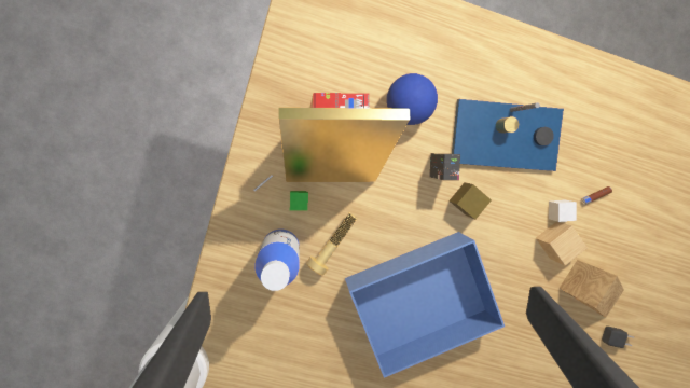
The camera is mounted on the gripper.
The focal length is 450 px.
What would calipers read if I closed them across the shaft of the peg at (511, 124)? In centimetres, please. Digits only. 2.1
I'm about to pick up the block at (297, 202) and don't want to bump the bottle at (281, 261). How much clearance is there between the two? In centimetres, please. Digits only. 3.1
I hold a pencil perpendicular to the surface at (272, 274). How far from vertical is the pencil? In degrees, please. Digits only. 0
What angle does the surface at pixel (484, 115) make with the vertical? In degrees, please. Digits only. 90
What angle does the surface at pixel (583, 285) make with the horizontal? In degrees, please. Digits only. 90
